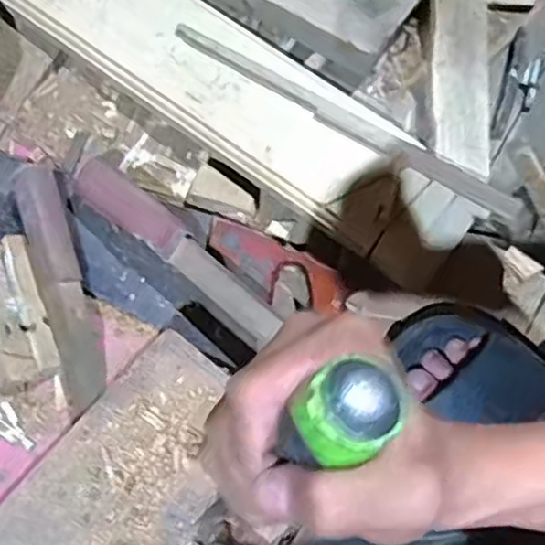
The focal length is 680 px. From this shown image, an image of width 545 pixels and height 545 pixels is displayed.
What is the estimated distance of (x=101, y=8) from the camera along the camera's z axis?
620 mm

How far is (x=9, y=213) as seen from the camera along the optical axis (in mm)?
590

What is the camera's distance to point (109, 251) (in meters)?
0.586

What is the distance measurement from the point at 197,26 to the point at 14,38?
0.179 meters

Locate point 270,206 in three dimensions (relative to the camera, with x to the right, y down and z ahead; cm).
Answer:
(-0.3, -5.8, 61.3)

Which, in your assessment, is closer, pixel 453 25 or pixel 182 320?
pixel 182 320

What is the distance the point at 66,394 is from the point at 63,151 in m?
0.221

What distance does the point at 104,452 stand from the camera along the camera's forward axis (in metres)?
0.475

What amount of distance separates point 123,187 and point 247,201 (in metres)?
0.104

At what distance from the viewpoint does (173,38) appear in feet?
2.008

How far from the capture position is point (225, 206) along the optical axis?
59.5cm

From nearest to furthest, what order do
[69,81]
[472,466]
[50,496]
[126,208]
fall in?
[472,466] < [50,496] < [126,208] < [69,81]

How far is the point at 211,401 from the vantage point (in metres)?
0.491

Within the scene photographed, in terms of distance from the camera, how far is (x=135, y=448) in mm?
477

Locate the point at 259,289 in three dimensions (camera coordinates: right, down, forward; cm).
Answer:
(-1.2, 1.5, 57.4)

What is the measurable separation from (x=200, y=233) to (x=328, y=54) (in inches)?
8.37

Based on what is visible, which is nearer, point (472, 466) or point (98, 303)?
point (472, 466)

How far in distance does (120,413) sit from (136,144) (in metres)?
0.261

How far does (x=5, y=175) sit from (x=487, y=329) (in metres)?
0.435

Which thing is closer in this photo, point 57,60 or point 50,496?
point 50,496

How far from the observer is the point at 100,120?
24.70 inches

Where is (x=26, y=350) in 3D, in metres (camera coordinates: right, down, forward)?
(-0.205, 0.065, 0.552)

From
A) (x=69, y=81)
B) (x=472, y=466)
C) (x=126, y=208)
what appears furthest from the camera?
(x=69, y=81)
